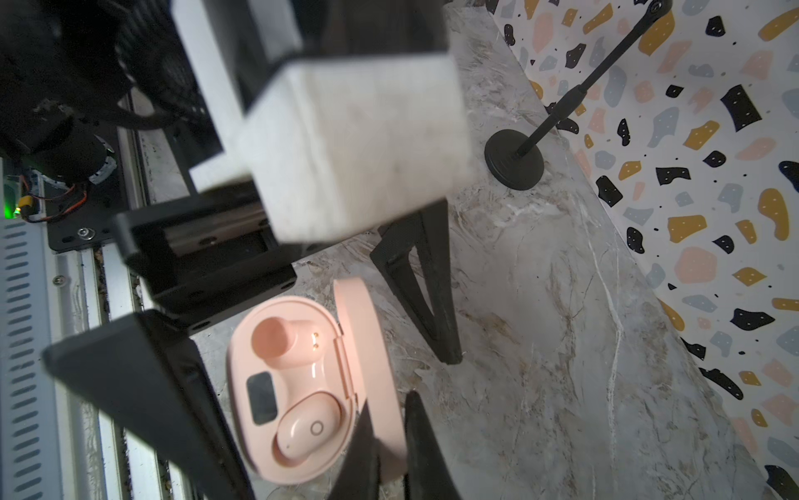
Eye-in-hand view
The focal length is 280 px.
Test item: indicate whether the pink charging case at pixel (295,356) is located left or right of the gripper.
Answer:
The answer is left.
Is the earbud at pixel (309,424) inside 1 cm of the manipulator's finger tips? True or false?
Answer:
false
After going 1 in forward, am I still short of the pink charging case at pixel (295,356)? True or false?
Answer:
false
